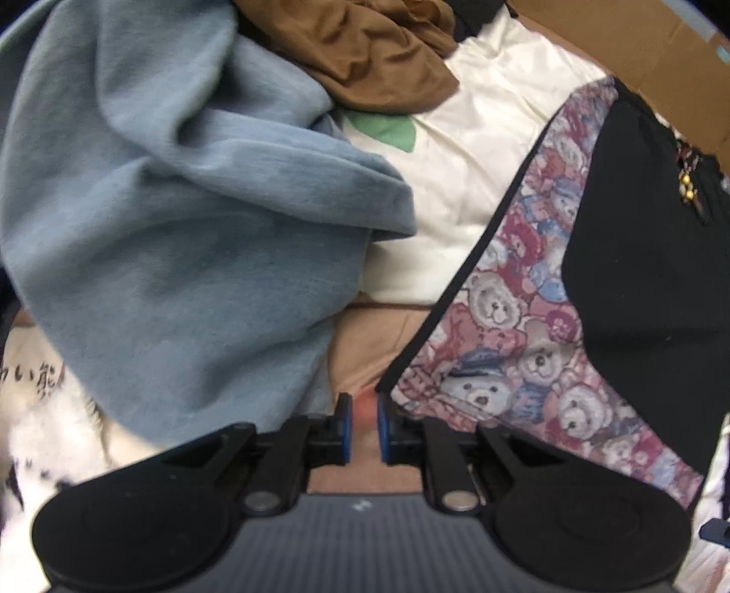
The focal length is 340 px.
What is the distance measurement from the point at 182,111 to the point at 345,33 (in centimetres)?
18.8

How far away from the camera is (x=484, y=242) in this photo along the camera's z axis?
206mm

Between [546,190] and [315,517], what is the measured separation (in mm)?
267

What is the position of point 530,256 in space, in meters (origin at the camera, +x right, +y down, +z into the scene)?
(0.114, -0.044, 0.206)

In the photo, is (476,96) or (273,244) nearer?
(273,244)

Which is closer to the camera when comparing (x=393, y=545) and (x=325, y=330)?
(x=393, y=545)

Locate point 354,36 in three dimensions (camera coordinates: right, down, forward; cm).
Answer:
(-0.6, -21.8, 19.0)

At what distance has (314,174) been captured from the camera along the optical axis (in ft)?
0.354

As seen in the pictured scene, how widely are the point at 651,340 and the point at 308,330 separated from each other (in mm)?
268

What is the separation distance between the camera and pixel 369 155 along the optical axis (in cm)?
12.1

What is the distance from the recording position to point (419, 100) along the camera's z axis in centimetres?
21.5

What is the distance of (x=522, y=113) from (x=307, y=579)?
367 mm

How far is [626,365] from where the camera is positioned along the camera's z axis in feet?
0.638

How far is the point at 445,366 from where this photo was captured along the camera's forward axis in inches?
7.14

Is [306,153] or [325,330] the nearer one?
[306,153]

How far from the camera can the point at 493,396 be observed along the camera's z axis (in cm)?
17.7

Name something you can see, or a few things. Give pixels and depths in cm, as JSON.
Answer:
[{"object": "brown garment", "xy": [373, 49], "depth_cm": 19.7}, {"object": "crumpled blue sweatshirt", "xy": [182, 227], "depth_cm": 12.6}, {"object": "white cover", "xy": [479, 159], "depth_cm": 22.7}]

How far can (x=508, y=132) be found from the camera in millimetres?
249
